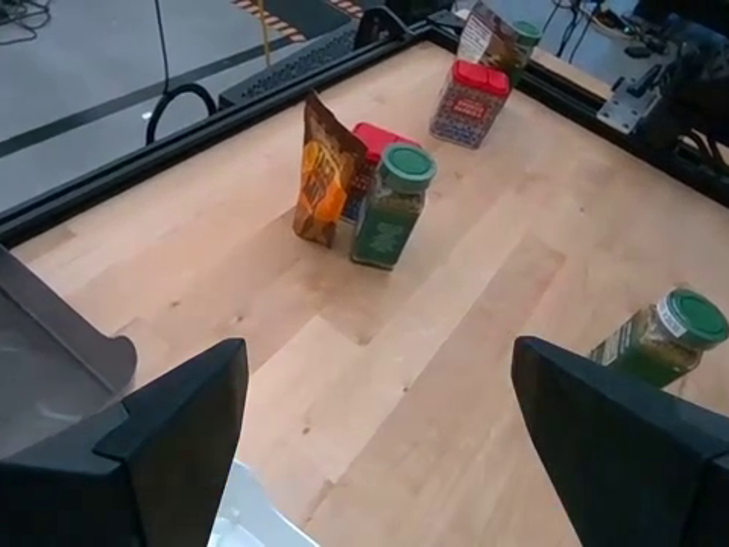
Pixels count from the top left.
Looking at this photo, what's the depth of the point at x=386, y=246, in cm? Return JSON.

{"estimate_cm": 42.6}

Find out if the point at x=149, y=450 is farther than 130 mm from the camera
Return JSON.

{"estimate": false}

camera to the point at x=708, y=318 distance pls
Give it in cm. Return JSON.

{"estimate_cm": 35.6}

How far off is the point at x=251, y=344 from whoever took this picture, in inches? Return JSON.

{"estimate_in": 14.4}

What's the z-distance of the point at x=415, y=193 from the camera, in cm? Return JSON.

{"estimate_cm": 38.0}

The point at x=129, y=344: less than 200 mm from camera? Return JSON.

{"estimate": false}

